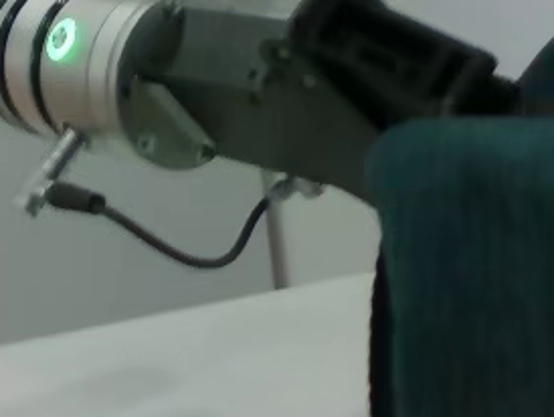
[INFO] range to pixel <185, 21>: 33 centimeters.
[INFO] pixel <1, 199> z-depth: 144 centimeters.
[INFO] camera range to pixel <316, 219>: 136 centimeters.
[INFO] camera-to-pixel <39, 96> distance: 35 centimeters.
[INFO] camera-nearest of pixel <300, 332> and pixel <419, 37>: Pixel <419, 37>.
